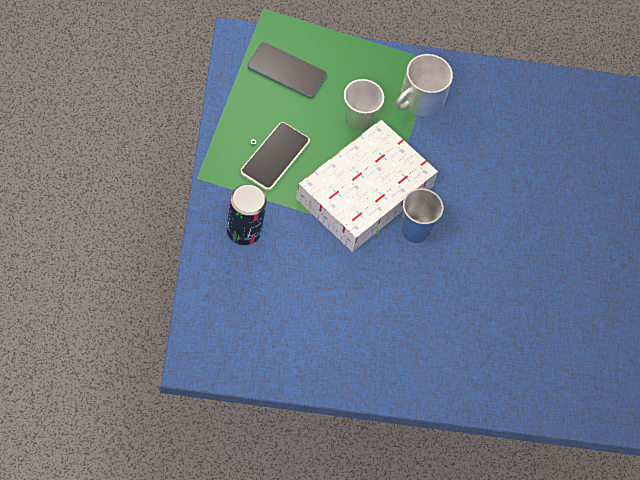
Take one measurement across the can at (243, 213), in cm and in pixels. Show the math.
True size ≈ 6.4 cm
Endpoints: (229, 211), (263, 217)
Size in pixels = sqrt((263 - 229)^2 + (217 - 211)^2) = 35 px
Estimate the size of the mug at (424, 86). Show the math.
True size ≈ 12.1 cm
Endpoints: (416, 114), (435, 55)
Size in pixels = sqrt((435 - 416)^2 + (114 - 55)^2) = 62 px
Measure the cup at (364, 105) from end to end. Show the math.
True size ≈ 9.7 cm
Endpoints: (364, 79), (364, 129)
Size in pixels = 129 - 79 = 50 px
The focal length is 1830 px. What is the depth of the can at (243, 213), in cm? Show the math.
Distance from the camera = focal length * true size / size in pixels = 1830 * 6.4 / 35 = 334.6 cm
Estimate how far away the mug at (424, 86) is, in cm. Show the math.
Distance from the camera = focal length * true size / size in pixels = 1830 * 12.1 / 62 = 357.1 cm
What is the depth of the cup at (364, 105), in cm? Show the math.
Distance from the camera = focal length * true size / size in pixels = 1830 * 9.7 / 50 = 355.0 cm
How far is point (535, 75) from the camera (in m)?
3.705
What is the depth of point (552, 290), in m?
3.466
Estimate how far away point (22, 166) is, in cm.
416.9
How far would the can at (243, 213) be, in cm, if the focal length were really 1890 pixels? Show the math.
Distance from the camera = focal length * true size / size in pixels = 1890 * 6.4 / 35 = 345.6 cm
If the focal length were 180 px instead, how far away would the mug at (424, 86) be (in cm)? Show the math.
Distance from the camera = focal length * true size / size in pixels = 180 * 12.1 / 62 = 35.1 cm
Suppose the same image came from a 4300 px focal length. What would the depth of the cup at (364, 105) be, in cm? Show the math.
Distance from the camera = focal length * true size / size in pixels = 4300 * 9.7 / 50 = 834.2 cm
